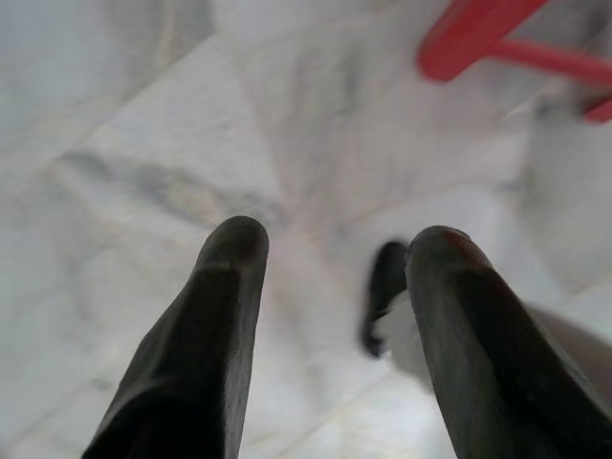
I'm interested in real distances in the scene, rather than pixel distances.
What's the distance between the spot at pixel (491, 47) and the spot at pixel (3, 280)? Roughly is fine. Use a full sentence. The distance of the spot at pixel (491, 47) from the spot at pixel (3, 280) is about 86 centimeters.
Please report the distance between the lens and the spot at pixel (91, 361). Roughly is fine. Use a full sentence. The camera is separated from the spot at pixel (91, 361) by 66 centimeters.
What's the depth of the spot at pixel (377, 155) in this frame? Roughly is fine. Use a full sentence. The z-distance from the camera to the spot at pixel (377, 155) is 63 centimeters.
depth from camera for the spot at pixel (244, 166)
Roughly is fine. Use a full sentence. By my estimate, the spot at pixel (244, 166) is 63 centimeters from the camera.
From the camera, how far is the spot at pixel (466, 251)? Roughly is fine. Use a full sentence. By my estimate, the spot at pixel (466, 251) is 9 centimeters from the camera.
